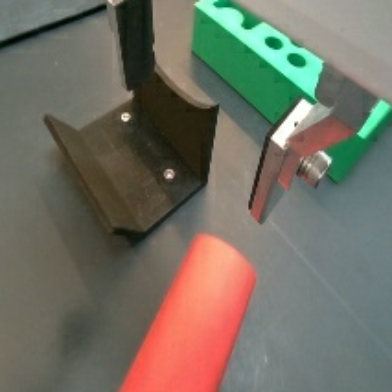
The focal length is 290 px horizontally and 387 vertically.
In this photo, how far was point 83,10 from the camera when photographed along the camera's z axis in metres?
0.40

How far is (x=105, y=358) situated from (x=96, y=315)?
2.5 centimetres

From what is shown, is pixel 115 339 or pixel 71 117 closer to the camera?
pixel 115 339

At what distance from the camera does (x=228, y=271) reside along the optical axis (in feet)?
0.67

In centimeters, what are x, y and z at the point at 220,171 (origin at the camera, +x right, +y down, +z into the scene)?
(2.4, -1.9, 29.5)

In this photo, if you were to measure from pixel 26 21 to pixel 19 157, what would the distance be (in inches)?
7.03

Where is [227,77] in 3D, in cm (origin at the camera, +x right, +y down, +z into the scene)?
(3.9, -11.2, 36.1)

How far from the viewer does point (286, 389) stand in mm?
207

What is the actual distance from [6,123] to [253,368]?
0.30 m

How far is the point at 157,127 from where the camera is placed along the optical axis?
0.30 m

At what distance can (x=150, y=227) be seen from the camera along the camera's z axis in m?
0.25

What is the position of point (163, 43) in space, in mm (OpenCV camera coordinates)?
(-46, -161, 395)

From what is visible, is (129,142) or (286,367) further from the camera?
(129,142)

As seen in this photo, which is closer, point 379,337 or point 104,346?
point 104,346

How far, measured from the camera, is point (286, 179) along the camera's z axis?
4.76 inches

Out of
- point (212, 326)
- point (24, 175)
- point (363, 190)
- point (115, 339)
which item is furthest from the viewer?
point (363, 190)

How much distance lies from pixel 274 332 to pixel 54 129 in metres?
0.23

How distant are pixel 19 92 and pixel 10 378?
24.0 centimetres

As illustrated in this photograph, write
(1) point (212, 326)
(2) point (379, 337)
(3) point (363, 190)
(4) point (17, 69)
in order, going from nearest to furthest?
(1) point (212, 326) < (2) point (379, 337) < (3) point (363, 190) < (4) point (17, 69)

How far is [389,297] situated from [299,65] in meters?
0.20

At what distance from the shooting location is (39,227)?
245 mm

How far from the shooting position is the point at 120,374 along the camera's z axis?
20.0cm

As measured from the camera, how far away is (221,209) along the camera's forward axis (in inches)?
10.79
